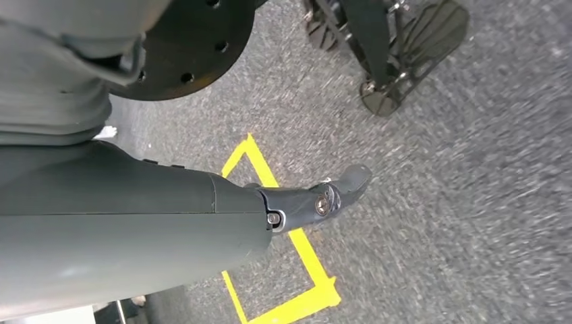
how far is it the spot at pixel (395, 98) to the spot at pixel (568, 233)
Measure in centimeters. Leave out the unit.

31.6

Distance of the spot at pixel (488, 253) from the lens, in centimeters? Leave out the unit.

47.4

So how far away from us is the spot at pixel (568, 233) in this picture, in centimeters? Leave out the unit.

40.2

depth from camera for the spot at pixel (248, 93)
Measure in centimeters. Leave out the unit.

91.3

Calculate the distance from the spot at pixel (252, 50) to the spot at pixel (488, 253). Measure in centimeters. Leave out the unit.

75.1

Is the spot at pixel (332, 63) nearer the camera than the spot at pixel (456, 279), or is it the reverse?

spot at pixel (456, 279)

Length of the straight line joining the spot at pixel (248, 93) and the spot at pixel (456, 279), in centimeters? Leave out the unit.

69.9

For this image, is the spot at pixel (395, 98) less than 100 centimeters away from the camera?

yes

